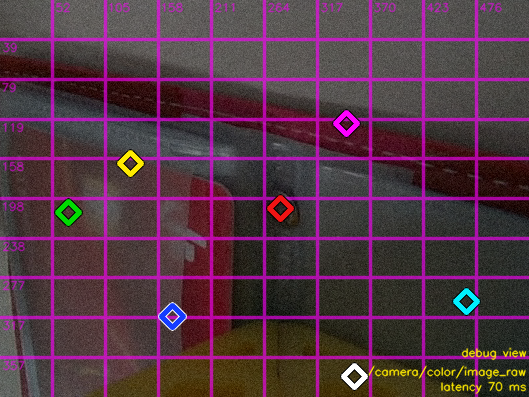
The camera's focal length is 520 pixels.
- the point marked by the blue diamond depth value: 94 millimeters
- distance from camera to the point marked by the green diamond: 101 millimeters
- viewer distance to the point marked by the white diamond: 73 millimeters
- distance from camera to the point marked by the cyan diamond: 72 millimeters
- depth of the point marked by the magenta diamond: 74 millimeters
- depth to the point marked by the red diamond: 82 millimeters
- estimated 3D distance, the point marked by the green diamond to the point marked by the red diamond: 45 millimeters
